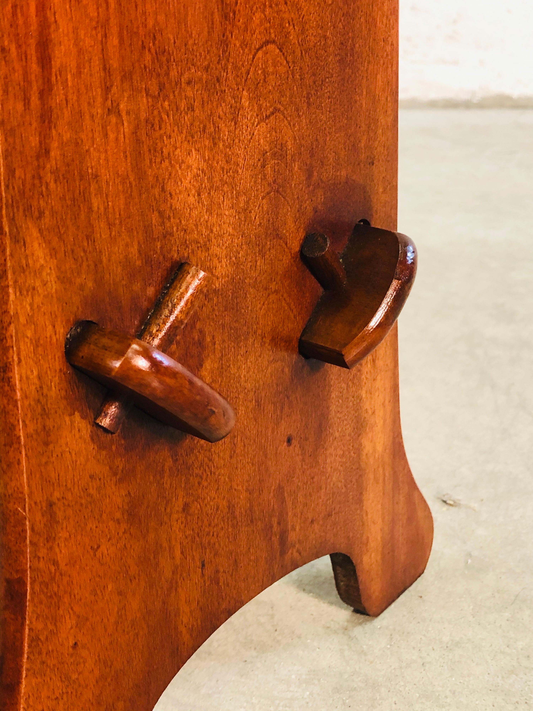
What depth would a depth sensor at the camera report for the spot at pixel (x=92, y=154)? 59.7cm
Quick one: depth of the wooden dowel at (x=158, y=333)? 63.4cm
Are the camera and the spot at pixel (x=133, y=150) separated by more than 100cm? no
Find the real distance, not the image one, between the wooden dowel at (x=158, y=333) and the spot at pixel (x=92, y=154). 9.7cm
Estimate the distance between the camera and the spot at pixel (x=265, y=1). 66.1cm
